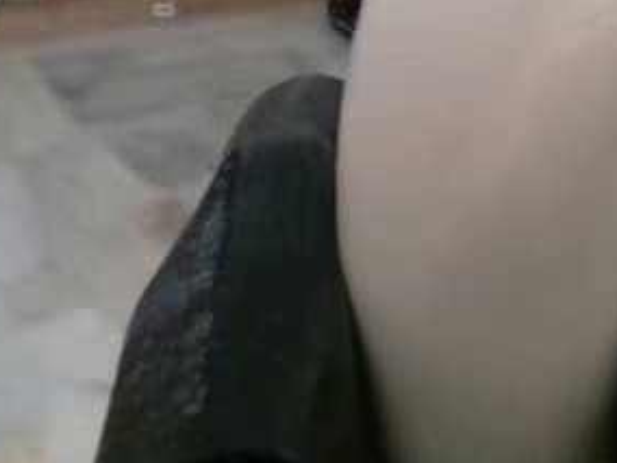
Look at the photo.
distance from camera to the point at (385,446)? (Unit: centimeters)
Seen from the camera, the point at (385,446) lies at a depth of 6.6 cm.
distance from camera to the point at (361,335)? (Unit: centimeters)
Seen from the camera, the point at (361,335) lies at a depth of 6.3 cm.
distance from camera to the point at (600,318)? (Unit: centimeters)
Seen from the camera, the point at (600,318) lies at a depth of 6.0 cm.
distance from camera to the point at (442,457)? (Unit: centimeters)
Seen from the camera, the point at (442,457) lies at a depth of 6.5 cm.
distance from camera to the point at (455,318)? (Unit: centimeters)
Seen from the camera, the point at (455,318) lies at a depth of 5.9 cm.
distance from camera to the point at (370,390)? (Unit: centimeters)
Seen from the camera, the point at (370,390) lies at a depth of 6.4 cm.
